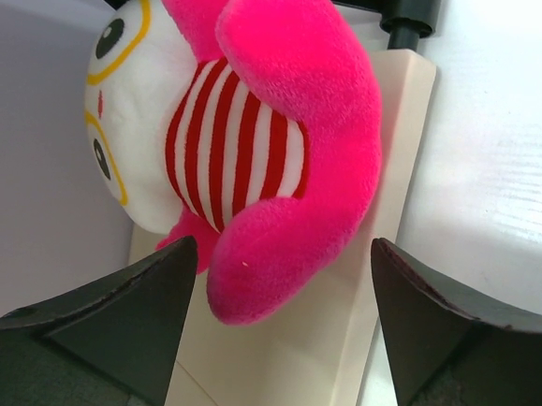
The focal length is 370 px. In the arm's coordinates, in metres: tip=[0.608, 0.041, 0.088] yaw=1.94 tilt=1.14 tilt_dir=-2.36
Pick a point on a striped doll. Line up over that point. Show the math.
Striped doll: pixel (234, 100)
Where the gripper would land: (285, 244)
Offset right in the image: about 0.001 m
Offset up in the image: about 0.052 m
Image right, in the arm's axes = (cos(yaw), sin(yaw)) = (cos(1.94), sin(1.94)) = (-0.361, 0.933)
Image up, in the arm's axes = (-sin(yaw), cos(yaw)) = (-0.933, -0.361)
Move = offset right * image right + offset up * image up = 0.001 * (-0.361, 0.933) + 0.052 * (-0.933, -0.361) = (-0.049, -0.018) m
New position = tip + move = (0.608, 0.041) + (-0.049, -0.018) = (0.559, 0.023) m
Distance to move = sqrt((-0.049)^2 + (-0.018)^2) = 0.052 m
Already lined up (within 0.02 m)? 0.052 >= 0.02, so no
